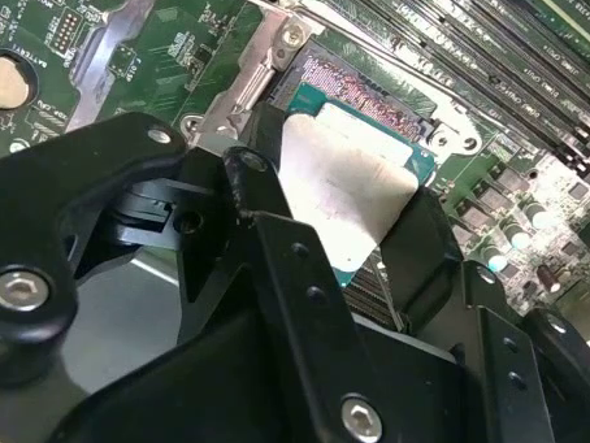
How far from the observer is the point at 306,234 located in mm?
93

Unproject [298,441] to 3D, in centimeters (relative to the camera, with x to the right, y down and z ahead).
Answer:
(0.0, 2.6, 6.3)

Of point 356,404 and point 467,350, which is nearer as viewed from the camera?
point 356,404

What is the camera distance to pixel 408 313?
131 millimetres

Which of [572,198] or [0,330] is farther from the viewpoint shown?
[572,198]

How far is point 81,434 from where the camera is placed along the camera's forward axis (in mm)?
55

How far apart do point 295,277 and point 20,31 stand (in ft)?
0.534

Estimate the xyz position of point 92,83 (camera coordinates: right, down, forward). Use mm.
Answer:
(-55, -38, 139)

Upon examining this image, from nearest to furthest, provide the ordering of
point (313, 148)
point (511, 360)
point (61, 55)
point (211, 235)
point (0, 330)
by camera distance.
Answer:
1. point (0, 330)
2. point (511, 360)
3. point (211, 235)
4. point (313, 148)
5. point (61, 55)

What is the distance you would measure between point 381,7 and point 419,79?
0.031 meters

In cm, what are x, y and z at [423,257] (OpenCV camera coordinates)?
(3.3, 0.9, 13.3)

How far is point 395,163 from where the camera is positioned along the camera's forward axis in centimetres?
14.3

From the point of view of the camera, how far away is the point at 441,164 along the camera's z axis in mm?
203

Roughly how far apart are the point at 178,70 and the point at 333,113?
0.081 metres

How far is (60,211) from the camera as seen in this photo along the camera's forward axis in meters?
0.075

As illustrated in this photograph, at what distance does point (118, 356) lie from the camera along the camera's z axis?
0.185 meters

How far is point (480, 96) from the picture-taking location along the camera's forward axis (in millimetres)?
194

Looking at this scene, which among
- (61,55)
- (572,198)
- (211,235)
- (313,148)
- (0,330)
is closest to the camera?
(0,330)

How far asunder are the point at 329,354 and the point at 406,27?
5.71 inches

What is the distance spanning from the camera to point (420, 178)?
0.147m

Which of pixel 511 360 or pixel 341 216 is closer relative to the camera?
pixel 511 360

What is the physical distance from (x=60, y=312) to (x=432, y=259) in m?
0.092

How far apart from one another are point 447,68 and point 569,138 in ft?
0.193
